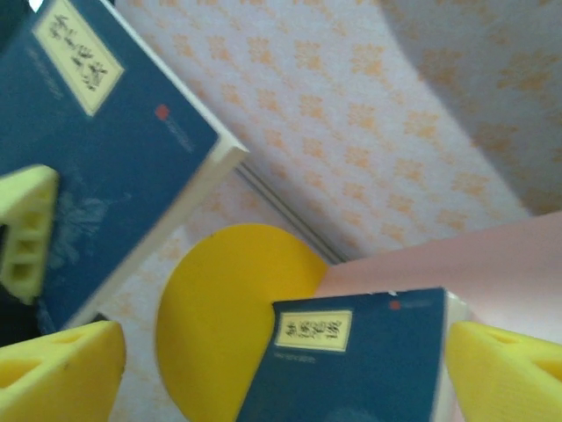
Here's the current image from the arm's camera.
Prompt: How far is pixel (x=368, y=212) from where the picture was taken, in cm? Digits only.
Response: 71.9

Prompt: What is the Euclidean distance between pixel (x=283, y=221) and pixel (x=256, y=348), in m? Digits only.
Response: 0.553

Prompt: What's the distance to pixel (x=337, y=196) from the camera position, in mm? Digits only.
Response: 736

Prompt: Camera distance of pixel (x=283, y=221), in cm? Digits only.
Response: 86.5

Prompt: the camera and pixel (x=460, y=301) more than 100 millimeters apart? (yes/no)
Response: Yes

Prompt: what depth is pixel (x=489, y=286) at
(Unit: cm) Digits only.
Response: 20.9

